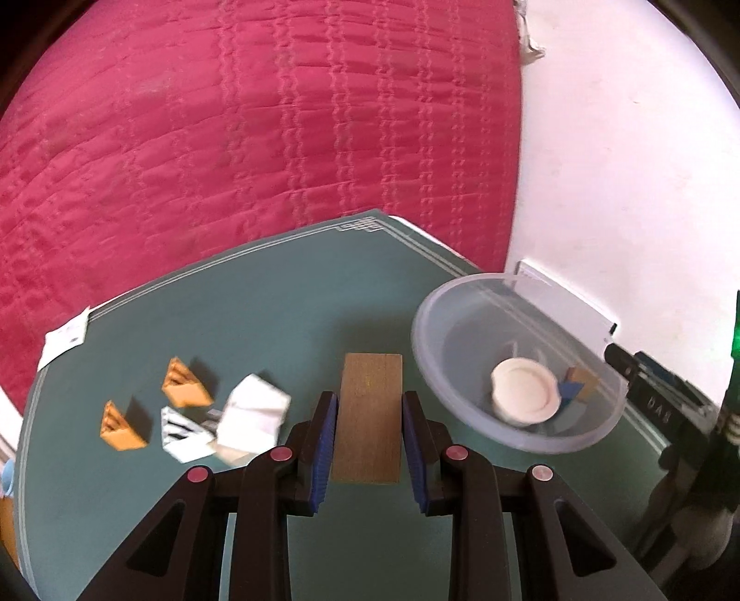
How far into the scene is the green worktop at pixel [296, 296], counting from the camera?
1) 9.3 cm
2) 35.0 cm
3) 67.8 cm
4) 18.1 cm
2
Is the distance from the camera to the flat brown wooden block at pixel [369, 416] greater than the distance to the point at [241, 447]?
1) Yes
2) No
2
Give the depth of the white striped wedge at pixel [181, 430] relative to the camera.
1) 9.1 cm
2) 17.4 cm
2
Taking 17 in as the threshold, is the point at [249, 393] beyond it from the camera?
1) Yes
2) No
2
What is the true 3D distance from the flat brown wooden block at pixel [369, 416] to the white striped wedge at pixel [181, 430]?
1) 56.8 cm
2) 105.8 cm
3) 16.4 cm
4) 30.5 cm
3
